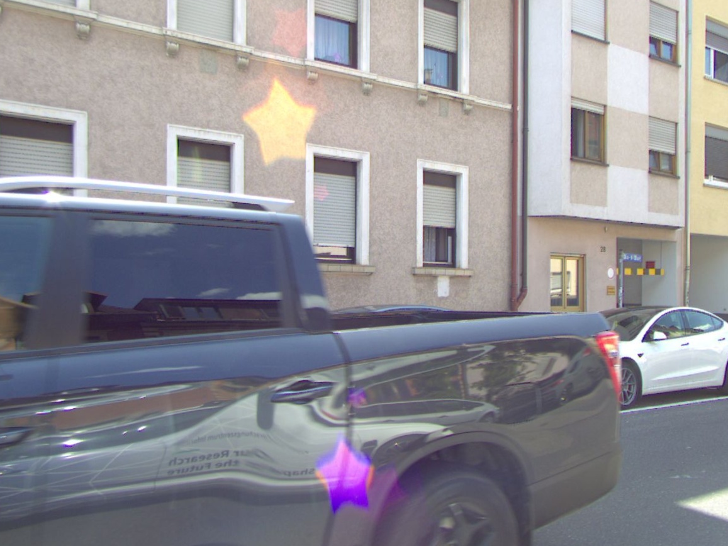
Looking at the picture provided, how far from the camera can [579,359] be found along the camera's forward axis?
3090 mm

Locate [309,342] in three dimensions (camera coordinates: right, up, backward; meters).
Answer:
(-0.21, -0.25, -2.34)

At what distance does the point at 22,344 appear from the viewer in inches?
126

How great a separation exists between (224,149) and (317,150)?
165 centimetres

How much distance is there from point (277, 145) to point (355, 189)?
168 cm

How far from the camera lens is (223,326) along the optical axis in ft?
7.09

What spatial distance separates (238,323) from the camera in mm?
2234

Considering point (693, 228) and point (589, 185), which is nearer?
point (589, 185)

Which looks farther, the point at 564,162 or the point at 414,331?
the point at 564,162

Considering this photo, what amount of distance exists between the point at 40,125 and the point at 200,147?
7.50 feet

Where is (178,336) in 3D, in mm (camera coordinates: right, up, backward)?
(-751, -248, -2456)

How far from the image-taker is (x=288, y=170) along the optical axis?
10.4 metres

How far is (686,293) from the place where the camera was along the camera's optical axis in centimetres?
1969

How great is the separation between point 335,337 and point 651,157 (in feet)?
49.7

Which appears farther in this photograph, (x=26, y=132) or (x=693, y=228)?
(x=693, y=228)

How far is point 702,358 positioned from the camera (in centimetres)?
1005

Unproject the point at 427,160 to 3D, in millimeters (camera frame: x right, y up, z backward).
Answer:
(1196, 2078, -12062)

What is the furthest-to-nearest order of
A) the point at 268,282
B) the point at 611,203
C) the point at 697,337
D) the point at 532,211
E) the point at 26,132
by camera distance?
the point at 611,203
the point at 532,211
the point at 697,337
the point at 26,132
the point at 268,282

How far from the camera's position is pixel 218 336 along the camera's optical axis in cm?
216

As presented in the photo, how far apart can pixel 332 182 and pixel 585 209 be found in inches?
239

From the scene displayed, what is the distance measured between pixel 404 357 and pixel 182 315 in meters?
0.92

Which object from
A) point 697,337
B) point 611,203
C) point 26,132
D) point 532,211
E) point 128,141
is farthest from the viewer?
point 611,203

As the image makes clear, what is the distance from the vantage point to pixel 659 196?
15.3 meters
